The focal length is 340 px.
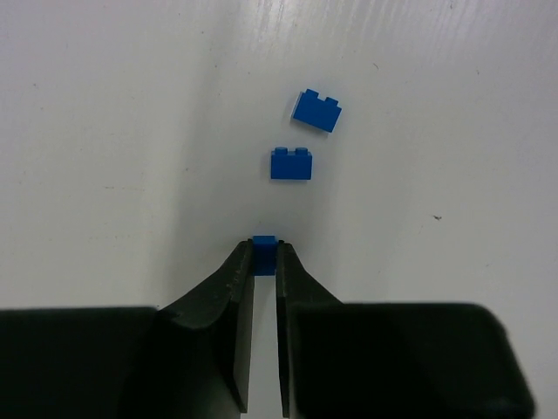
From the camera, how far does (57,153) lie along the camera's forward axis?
0.433 ft

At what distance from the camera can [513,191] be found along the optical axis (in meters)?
0.144

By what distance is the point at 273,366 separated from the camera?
0.578ft

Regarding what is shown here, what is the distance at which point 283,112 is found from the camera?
0.129 meters

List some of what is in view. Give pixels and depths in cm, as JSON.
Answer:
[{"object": "small blue lego", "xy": [265, 254], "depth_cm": 14.4}]

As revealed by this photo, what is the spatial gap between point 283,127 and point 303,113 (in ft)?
0.035

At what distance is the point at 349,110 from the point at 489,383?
0.372ft

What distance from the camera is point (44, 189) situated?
13.7 centimetres

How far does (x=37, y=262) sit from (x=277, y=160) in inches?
4.56

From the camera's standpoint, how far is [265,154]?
0.135 m

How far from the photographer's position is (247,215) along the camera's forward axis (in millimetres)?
144

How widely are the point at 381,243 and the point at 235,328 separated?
86 millimetres

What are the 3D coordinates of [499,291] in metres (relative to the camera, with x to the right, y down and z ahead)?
(0.105, 0.040, 0.163)

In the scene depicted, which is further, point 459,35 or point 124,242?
point 124,242

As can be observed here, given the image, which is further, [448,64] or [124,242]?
[124,242]

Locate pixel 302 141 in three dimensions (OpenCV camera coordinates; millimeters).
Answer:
(8, -27, 134)

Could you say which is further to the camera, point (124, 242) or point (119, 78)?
point (124, 242)

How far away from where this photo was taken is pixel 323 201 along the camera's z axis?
0.143m
